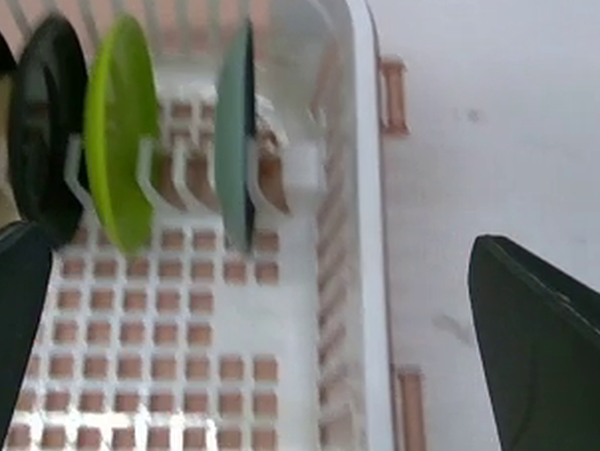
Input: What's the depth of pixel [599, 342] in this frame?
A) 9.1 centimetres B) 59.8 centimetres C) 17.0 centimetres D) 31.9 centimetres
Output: A
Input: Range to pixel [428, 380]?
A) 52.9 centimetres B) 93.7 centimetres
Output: A
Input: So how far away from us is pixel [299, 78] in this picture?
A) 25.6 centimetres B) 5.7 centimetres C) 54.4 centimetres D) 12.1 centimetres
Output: C
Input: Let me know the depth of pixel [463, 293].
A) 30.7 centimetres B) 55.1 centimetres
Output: B
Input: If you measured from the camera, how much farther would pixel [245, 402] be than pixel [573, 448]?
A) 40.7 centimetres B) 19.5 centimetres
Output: A
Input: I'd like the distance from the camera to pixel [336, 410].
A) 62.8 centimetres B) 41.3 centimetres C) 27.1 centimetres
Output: B
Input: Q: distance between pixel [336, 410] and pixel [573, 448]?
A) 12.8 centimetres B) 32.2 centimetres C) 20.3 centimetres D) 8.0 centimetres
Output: B
